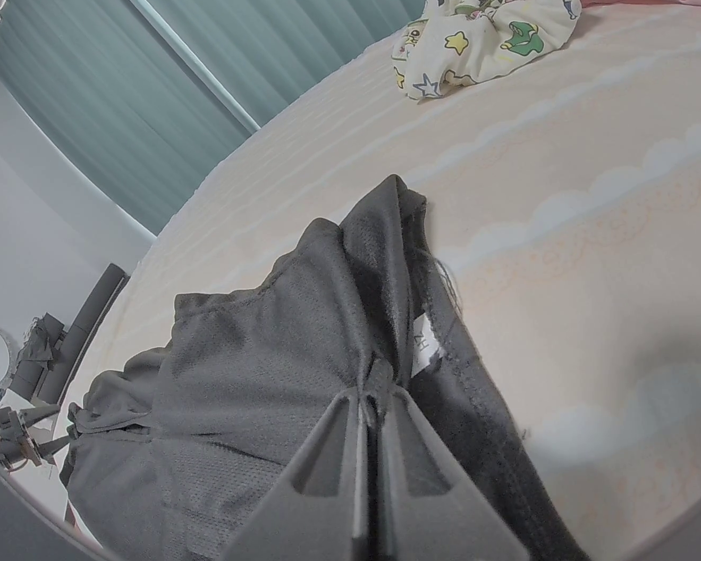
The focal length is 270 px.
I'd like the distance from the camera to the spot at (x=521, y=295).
Roughly 8.6 centimeters.

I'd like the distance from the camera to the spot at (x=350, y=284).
Roughly 11.4 centimeters.

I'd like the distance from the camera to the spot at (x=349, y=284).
Roughly 11.3 centimeters.

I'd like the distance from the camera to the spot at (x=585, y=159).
Roughly 9.1 centimeters.

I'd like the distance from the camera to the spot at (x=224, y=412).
Roughly 13.0 centimeters.

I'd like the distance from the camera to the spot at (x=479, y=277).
Roughly 10.1 centimeters.

